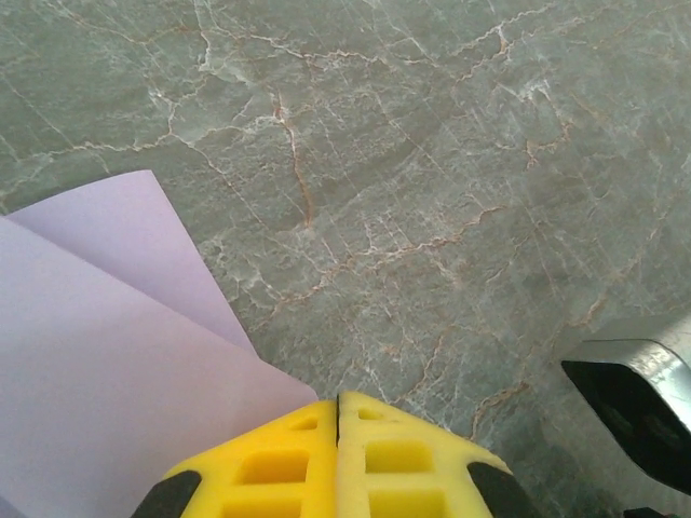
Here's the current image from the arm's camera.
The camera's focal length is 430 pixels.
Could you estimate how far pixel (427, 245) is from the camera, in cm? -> Estimated at 13.9 cm.
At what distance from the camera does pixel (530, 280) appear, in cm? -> That's 15.7 cm.
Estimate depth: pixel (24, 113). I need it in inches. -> 3.8 in or so.
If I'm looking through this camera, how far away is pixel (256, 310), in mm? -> Maybe 108 mm.
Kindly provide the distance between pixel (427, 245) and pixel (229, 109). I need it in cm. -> It comes to 7.3 cm.
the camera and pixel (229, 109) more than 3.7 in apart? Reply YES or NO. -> YES
